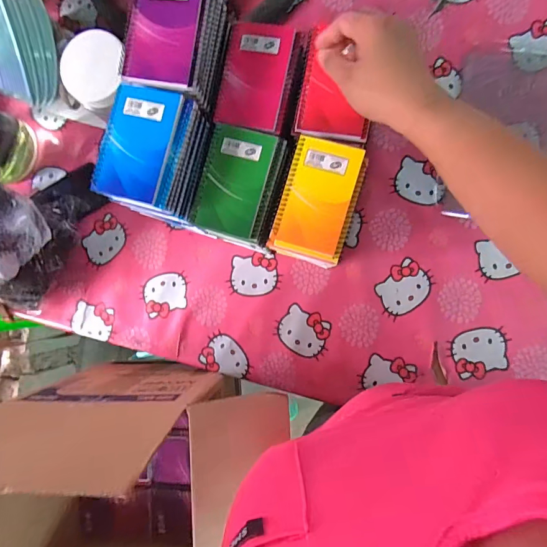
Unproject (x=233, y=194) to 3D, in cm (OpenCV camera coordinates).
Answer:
(-5.0, -9.8, 45.9)

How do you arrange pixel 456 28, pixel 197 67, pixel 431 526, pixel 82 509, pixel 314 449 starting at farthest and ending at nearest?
pixel 82 509, pixel 456 28, pixel 197 67, pixel 314 449, pixel 431 526

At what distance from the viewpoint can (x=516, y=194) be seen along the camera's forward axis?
28.0cm

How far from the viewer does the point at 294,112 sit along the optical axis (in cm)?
46.6

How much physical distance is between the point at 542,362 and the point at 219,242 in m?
0.53

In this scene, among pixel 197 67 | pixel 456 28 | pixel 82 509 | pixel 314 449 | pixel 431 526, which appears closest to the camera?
pixel 431 526

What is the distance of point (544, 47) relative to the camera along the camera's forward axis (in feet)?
1.81

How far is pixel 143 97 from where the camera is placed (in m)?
0.43

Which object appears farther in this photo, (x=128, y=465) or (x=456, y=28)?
(x=456, y=28)

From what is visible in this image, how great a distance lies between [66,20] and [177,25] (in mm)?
389

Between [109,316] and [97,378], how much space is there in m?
0.10

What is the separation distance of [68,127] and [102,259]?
24.9 centimetres

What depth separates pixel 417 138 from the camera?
1.007 ft

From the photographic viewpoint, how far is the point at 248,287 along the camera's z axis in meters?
0.61

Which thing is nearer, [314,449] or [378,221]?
[314,449]

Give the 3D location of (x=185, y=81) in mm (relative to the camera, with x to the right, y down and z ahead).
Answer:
(-100, -220, 420)

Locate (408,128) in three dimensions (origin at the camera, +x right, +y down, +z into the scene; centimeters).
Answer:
(11.3, -12.1, 30.8)

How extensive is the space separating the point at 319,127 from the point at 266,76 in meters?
0.10

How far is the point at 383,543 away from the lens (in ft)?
0.64

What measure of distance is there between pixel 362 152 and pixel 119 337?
0.50 metres

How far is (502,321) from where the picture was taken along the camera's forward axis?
22.08 inches

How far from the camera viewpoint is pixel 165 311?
62.6cm

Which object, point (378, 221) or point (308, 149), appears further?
point (378, 221)
